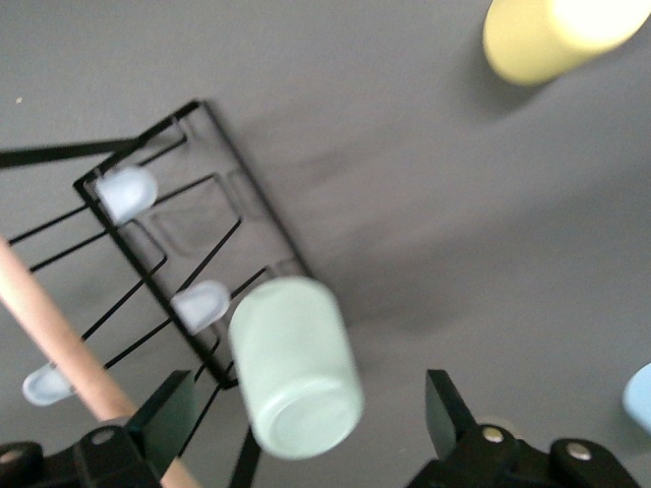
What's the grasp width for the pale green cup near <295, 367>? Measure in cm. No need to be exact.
6
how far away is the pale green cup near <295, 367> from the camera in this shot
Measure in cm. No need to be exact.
18
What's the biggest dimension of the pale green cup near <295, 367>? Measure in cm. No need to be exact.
9
